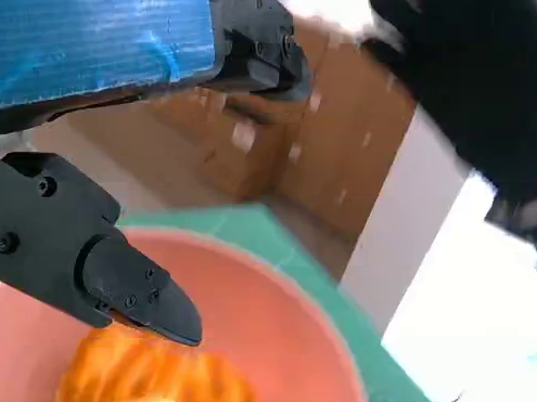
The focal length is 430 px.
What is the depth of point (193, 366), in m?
0.234
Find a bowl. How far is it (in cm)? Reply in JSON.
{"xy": [302, 322], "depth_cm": 25.8}
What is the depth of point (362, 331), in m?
0.376
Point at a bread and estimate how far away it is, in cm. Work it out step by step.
Location: (144, 376)
Edges: (68, 366), (233, 366)
Apparent span = 233 - 68 = 165 px
Real span ~ 9.1 cm
Depth = focal length * real span / apparent span = 430 * 9.1 / 165 = 23.7 cm
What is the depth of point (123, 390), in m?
0.215
